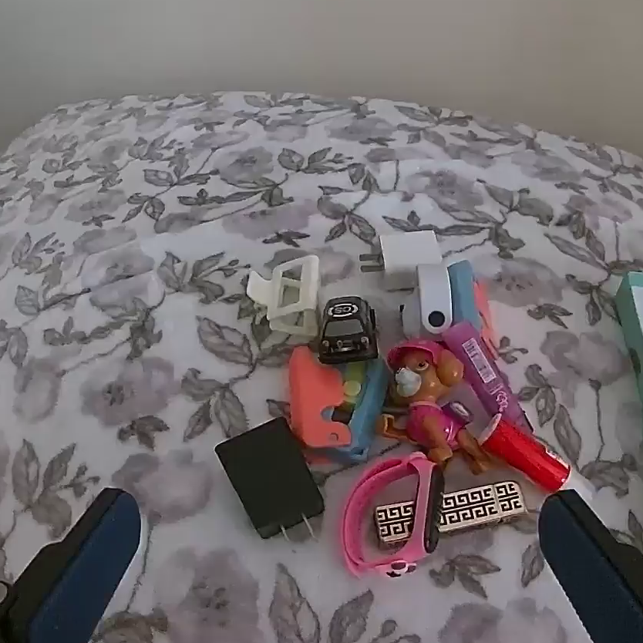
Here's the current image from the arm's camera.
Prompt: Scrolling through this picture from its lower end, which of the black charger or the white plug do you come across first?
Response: The black charger

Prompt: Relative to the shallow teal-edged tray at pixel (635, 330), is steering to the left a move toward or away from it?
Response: Away from

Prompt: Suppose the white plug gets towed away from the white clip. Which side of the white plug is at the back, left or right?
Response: Left

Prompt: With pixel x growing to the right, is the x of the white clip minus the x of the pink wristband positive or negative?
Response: Negative

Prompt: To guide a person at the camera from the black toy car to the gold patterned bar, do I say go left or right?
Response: Right

